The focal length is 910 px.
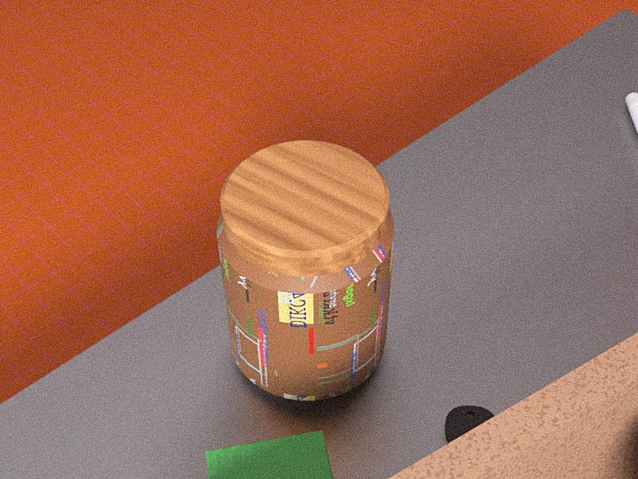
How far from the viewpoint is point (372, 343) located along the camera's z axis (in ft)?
1.360

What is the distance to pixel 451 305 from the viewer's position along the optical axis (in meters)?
0.468

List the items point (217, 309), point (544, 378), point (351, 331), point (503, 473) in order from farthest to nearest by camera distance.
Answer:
point (217, 309), point (544, 378), point (351, 331), point (503, 473)

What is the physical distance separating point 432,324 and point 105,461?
17.0 cm

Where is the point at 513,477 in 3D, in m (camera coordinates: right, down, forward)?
(0.061, 0.075, 0.286)

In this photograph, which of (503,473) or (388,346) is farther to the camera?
(388,346)

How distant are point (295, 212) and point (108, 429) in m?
0.139

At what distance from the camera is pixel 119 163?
1500 millimetres

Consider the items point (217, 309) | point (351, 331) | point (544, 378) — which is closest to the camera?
point (351, 331)

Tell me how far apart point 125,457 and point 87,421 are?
0.092 ft

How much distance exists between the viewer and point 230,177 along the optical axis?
0.385m

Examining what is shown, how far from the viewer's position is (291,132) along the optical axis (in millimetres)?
1550

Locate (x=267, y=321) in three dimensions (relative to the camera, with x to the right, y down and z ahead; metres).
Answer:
(-0.022, 0.034, 0.385)

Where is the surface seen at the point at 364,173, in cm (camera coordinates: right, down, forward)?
(1.9, -2.8, 38.7)

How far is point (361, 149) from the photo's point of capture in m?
1.519

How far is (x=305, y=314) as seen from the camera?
1.235ft

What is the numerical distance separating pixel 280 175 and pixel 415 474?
158 millimetres

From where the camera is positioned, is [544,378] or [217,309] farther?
[217,309]

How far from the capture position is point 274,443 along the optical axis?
37.3cm

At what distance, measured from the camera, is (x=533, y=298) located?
0.471 meters

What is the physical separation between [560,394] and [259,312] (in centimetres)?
14.1

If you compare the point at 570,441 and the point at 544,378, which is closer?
the point at 570,441

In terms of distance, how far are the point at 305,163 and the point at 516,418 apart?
0.156m
